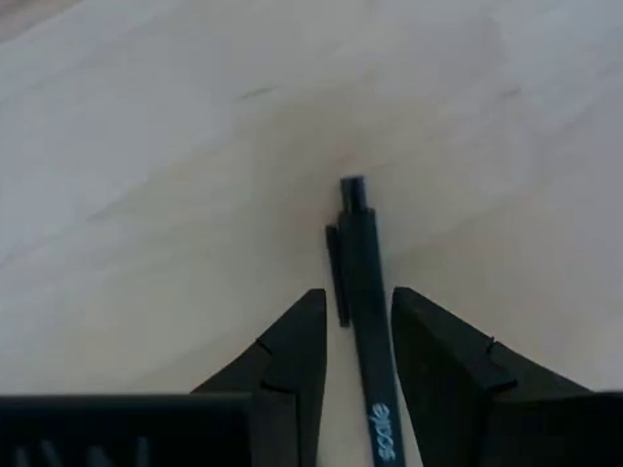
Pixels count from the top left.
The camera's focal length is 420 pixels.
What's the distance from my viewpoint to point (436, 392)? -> 7.1 cm.
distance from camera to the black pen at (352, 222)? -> 11.3 cm.
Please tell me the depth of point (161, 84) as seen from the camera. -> 10.9 cm.
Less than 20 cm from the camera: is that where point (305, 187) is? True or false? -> True.
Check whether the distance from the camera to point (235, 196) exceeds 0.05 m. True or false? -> True.
